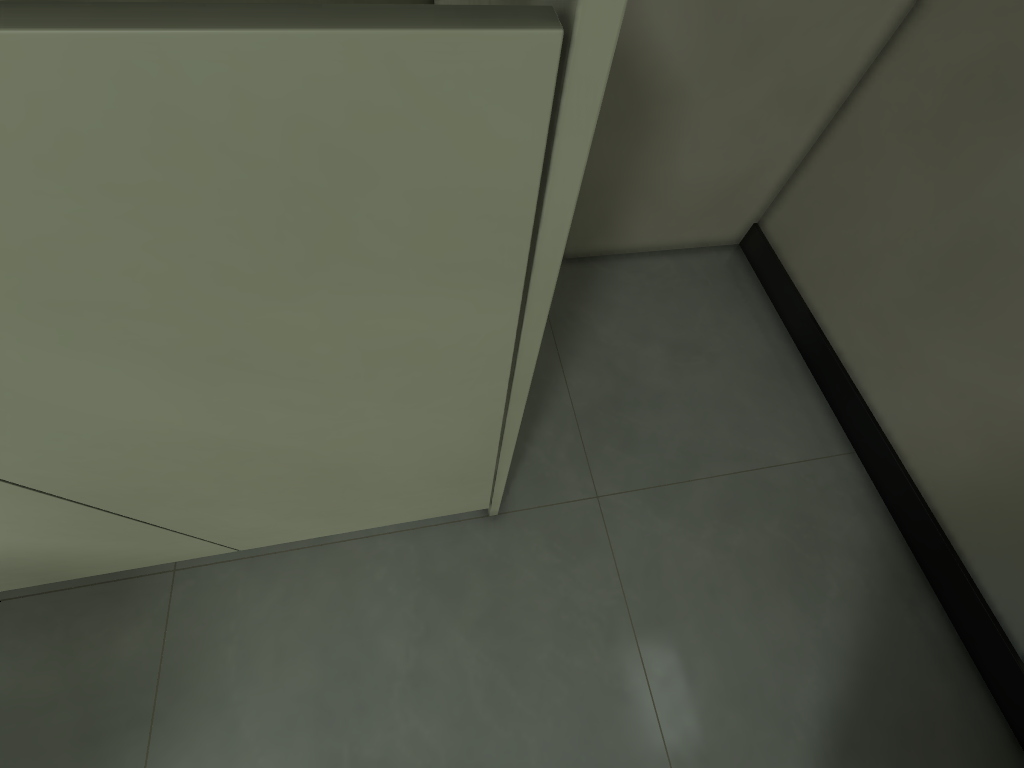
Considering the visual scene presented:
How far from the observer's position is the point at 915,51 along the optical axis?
81.0 cm

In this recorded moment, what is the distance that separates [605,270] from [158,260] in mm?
1125

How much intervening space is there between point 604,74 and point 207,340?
0.253 metres

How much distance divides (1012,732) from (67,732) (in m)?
1.574

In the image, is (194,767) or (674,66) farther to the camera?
(674,66)

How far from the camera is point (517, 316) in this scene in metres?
0.300

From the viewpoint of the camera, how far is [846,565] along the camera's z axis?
0.897 meters

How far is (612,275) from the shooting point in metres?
1.212

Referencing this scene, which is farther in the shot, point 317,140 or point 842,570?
point 842,570

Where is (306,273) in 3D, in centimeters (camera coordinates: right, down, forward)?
(-10.7, -5.8, 23.1)

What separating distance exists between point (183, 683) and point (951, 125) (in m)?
1.602

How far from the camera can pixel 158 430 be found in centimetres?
34.5

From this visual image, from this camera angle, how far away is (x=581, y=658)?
783 millimetres

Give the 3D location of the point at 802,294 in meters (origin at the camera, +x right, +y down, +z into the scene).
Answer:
(0.736, -0.227, 1.123)

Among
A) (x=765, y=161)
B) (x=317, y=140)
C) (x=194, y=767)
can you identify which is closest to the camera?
(x=317, y=140)

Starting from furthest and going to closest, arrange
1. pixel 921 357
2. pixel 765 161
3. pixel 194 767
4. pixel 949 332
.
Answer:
1. pixel 765 161
2. pixel 921 357
3. pixel 949 332
4. pixel 194 767

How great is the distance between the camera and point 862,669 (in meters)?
0.811

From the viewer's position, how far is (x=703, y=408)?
1.040m

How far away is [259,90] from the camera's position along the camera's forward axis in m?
0.153

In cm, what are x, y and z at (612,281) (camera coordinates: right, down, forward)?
(27.3, -27.8, 120.2)

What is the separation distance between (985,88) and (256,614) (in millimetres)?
1502

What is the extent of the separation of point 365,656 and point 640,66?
115.4cm
